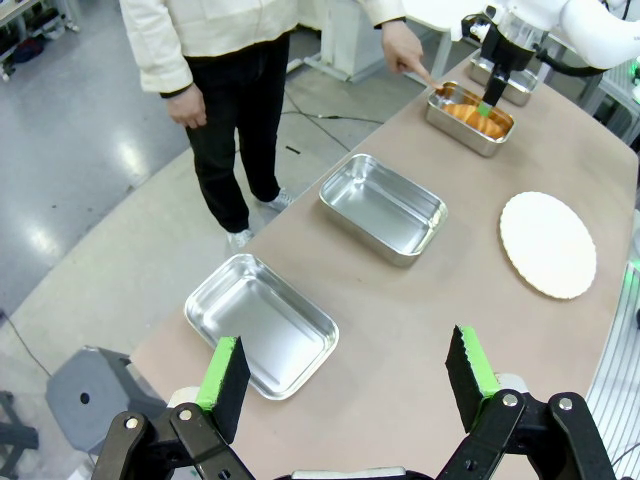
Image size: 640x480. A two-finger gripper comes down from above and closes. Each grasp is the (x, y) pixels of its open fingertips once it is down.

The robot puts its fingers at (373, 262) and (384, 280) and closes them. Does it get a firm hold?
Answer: No

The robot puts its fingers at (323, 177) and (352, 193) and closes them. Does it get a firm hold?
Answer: Yes

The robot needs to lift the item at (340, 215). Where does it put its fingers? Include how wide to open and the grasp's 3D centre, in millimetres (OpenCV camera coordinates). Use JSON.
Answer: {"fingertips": [[414, 239], [434, 250]], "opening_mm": 36, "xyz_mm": [164, -1, 556]}

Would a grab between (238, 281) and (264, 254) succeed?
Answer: No

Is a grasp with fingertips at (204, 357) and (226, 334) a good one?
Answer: Yes

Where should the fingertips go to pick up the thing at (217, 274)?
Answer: [[273, 303], [280, 268]]

